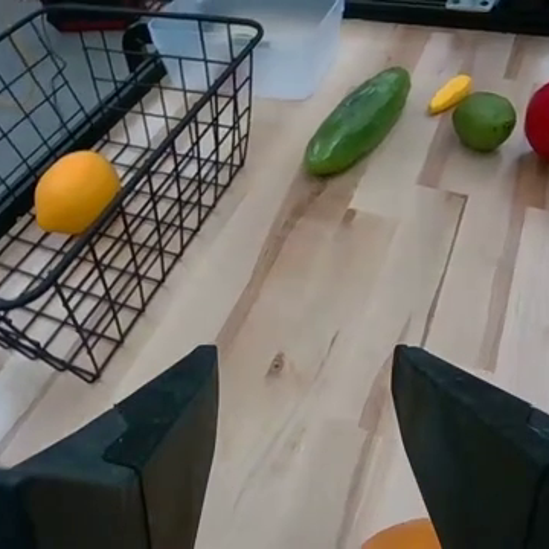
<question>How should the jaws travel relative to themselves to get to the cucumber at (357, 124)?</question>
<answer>Right 0.071 m, then up 0.036 m, then forward 0.348 m</answer>
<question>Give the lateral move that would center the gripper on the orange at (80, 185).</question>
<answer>Left 0.154 m</answer>
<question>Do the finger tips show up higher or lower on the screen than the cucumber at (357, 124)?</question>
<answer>Lower</answer>
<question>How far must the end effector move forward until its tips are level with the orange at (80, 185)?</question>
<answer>0.292 m</answer>
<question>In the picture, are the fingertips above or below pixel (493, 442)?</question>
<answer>Above</answer>
